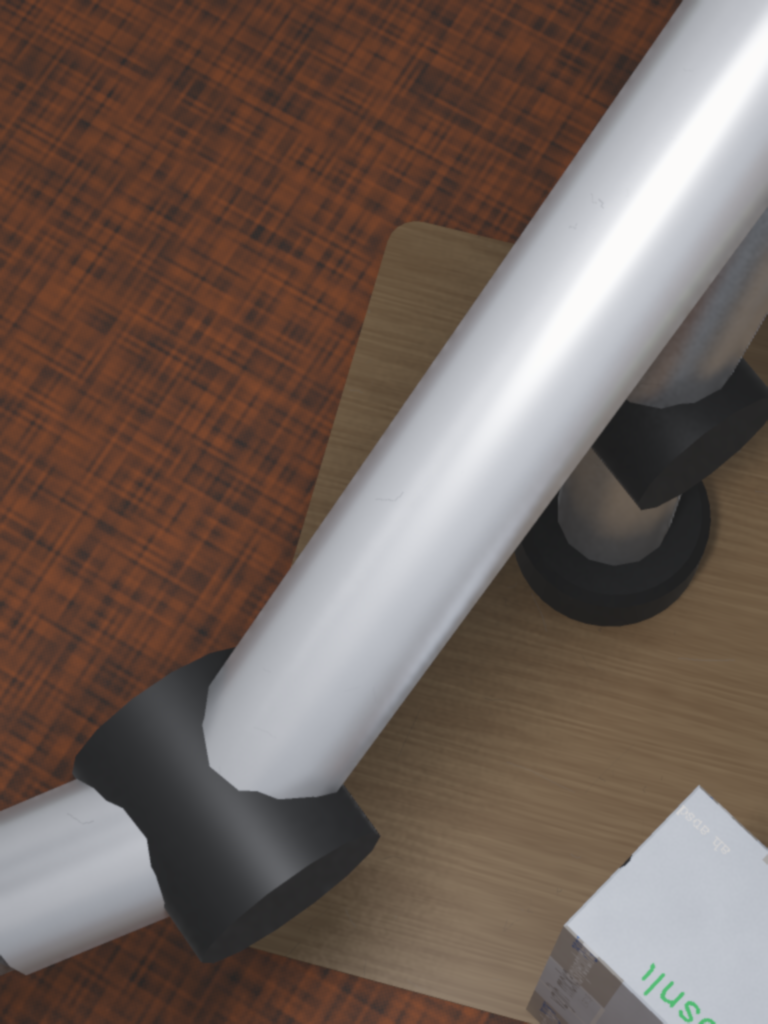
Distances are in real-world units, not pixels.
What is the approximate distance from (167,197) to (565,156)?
176 millimetres

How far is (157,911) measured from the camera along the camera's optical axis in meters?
0.626

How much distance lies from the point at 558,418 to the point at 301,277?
0.441 metres

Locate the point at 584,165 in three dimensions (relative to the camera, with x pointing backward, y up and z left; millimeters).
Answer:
(-549, 83, -48)

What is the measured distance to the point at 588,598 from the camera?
2.965 feet

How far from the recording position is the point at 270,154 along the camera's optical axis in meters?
1.007

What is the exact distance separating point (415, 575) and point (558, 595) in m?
0.340

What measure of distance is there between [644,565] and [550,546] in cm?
3.8

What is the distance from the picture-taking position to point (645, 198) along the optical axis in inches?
21.16

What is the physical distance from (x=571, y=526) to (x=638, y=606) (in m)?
0.045

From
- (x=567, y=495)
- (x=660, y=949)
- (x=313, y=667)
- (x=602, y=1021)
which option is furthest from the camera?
(x=567, y=495)

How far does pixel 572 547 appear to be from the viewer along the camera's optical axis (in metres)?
0.908

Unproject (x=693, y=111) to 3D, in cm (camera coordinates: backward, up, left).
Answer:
(-53.0, 9.3, -7.2)

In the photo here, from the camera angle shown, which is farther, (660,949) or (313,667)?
(660,949)

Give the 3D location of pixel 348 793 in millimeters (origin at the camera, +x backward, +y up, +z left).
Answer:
(-633, -78, 10)

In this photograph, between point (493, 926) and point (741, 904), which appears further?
point (493, 926)

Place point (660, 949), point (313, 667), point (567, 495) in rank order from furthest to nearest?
point (567, 495)
point (660, 949)
point (313, 667)

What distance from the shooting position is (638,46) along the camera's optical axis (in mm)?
1024

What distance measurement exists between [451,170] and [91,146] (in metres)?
0.159

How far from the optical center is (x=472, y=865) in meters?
0.902

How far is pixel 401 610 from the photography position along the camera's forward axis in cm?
58.3

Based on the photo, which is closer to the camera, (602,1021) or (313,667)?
(313,667)

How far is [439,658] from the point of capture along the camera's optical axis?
92.9 centimetres
